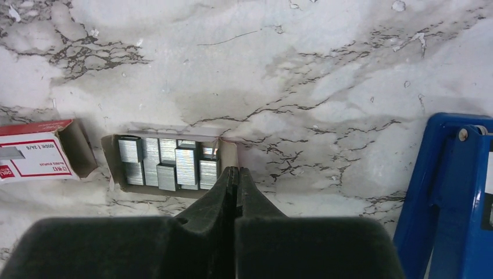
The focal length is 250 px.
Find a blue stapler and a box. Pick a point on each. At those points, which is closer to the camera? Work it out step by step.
Blue stapler: pixel (446, 220), depth ~ 12.4 cm
Box: pixel (45, 148), depth ~ 16.4 cm
Compare the depths: 12.4 < 16.4
Closer to the camera: blue stapler
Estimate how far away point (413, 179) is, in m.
0.15
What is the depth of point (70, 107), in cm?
17.2
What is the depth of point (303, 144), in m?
0.15
